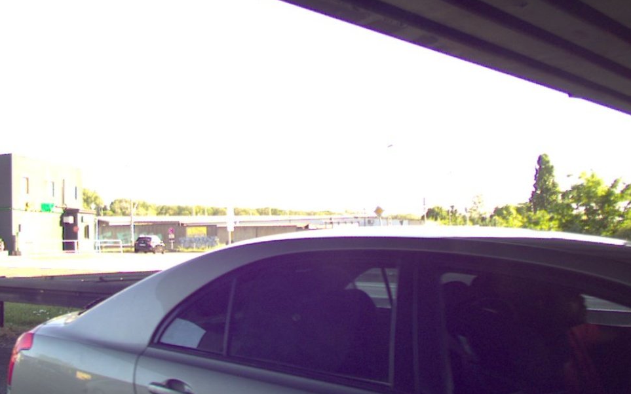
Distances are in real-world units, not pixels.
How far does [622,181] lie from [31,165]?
147 ft

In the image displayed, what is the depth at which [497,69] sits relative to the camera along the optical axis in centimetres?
1541

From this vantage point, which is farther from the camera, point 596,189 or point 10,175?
point 596,189

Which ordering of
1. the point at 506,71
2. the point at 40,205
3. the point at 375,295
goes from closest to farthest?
the point at 375,295 < the point at 506,71 < the point at 40,205

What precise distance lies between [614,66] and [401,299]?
1566 centimetres

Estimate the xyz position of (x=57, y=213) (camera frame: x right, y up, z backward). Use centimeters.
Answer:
(-2130, -133, -5152)

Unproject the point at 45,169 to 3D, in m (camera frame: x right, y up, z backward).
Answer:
(-21.55, 2.15, -49.72)

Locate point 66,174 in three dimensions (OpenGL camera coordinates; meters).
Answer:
(-21.05, 1.90, -52.88)

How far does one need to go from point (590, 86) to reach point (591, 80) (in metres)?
1.98

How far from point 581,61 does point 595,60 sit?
1494 mm

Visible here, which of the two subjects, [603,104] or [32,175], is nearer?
[603,104]

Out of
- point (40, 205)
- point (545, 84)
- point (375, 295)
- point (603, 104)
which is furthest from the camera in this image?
point (40, 205)

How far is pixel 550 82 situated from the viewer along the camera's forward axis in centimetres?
1676

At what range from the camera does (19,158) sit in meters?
45.9

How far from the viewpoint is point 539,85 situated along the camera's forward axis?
1699 cm

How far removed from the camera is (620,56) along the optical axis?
48.8 feet

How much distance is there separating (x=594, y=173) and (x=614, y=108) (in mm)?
33452

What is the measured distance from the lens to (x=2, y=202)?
148ft

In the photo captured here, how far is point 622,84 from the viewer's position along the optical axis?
1743 centimetres

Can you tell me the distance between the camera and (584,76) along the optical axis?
1842 centimetres

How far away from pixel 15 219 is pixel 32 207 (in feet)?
7.60

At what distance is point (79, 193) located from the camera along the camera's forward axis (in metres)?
54.9

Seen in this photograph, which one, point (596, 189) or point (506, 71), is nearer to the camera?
point (506, 71)
